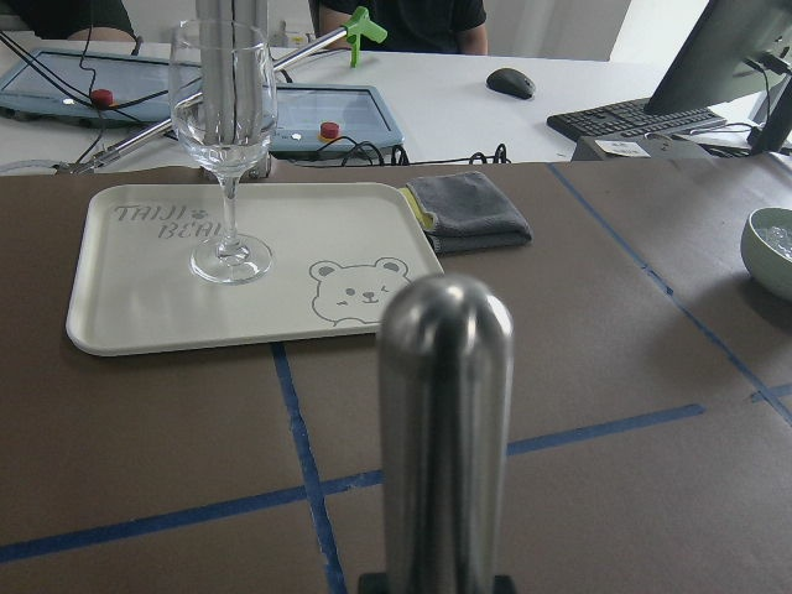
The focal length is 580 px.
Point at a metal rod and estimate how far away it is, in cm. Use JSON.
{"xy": [447, 352], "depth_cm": 9.0}
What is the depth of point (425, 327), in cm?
9.2
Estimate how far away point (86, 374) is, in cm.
40.1
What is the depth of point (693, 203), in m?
0.740
